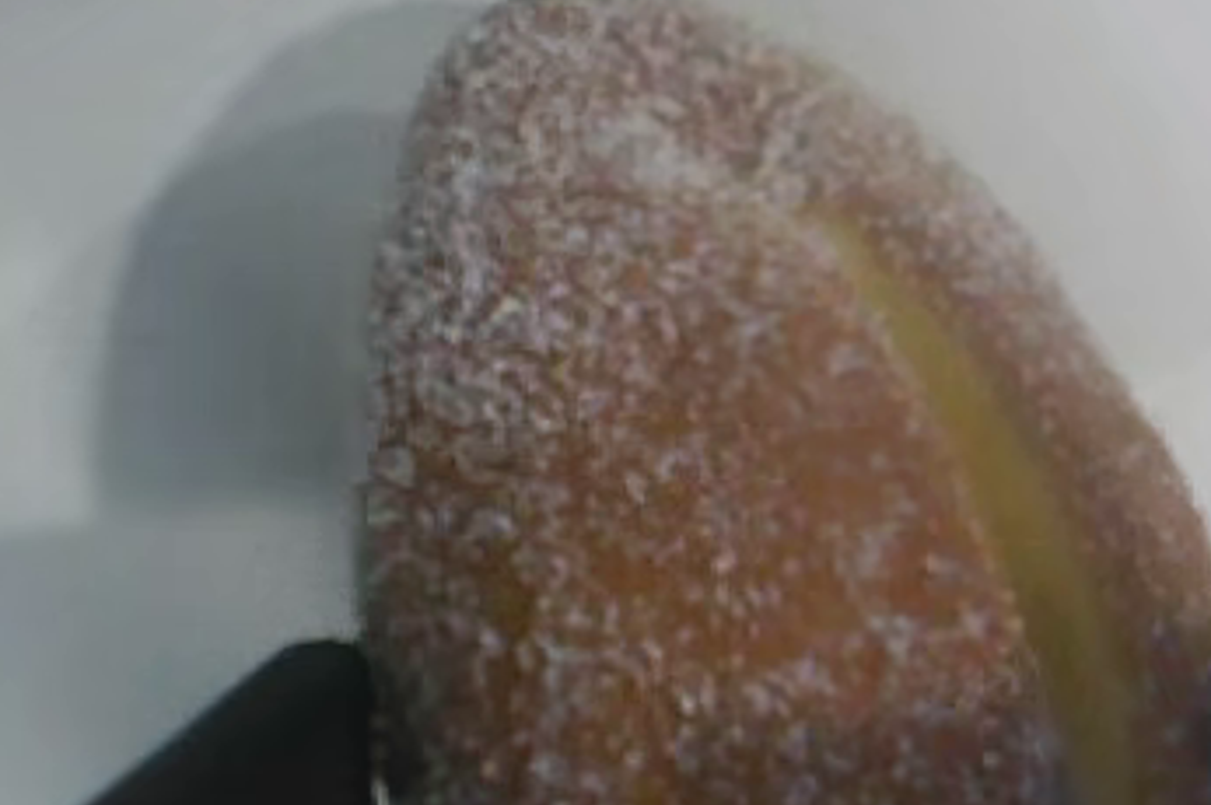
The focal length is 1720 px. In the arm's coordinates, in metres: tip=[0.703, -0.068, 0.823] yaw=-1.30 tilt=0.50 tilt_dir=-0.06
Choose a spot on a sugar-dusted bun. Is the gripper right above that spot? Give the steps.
Sugar-dusted bun: at (785, 645)
Spot straight below the gripper: (851, 761)
Error right in the image ≈ -0.008 m
Error up in the image ≈ 0.011 m
Image right, in the arm's axes = (cos(yaw), sin(yaw)) = (cos(-1.30), sin(-1.30)) = (0.267, -0.964)
Image up, in the arm's axes = (-sin(yaw), cos(yaw)) = (0.964, 0.267)
Move = error right × image right + error up × image up = -0.008 × (0.267, -0.964) + 0.011 × (0.964, 0.267) = (0.008, 0.011) m
New position = tip + move = (0.703, -0.068) + (0.008, 0.011) = (0.711, -0.057) m
Length of the move = √(0.008² + 0.011²) = 0.014 m
Lined up (within 0.02 m)? 0.014 < 0.02, so yes
